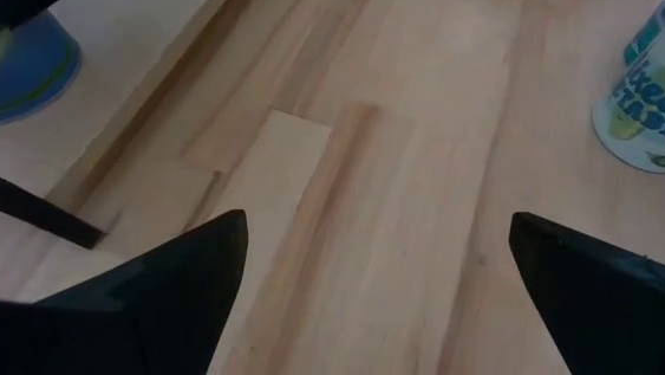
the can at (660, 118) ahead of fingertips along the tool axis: 9.4 cm
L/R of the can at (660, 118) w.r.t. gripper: right
